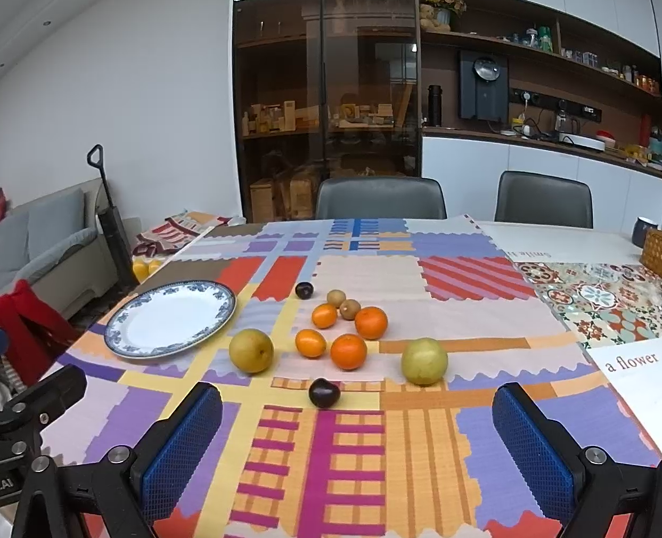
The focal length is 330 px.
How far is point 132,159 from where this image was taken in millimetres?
1774

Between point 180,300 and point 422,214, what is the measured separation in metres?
0.68

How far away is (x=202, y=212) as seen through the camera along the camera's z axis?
6.157 ft

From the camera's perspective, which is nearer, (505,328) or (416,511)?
(416,511)

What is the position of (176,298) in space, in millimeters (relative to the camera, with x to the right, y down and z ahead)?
(-263, 47, 512)

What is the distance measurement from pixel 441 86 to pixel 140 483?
1857 mm

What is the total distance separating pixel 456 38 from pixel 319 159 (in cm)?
92.0

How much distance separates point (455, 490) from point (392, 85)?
151.9cm

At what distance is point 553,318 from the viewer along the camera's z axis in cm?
39.5

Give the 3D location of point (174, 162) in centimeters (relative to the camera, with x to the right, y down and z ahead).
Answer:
(-96.0, -65.5, 177.0)

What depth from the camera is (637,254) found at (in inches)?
24.26

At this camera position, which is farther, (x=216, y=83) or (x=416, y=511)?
(x=216, y=83)

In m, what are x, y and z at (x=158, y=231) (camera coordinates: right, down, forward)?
(-0.938, -0.212, 1.602)

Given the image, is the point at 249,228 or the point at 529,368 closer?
the point at 529,368

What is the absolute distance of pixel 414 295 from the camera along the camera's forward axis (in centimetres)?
48.5

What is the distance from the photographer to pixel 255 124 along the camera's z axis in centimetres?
146.6

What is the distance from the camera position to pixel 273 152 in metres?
1.52

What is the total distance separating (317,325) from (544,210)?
92.6 cm

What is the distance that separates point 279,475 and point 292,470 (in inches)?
0.48

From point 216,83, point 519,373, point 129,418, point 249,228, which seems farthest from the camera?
point 216,83

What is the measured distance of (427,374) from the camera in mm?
301

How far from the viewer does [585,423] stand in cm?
22.5

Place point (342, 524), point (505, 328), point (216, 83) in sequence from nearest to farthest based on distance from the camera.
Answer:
1. point (342, 524)
2. point (505, 328)
3. point (216, 83)
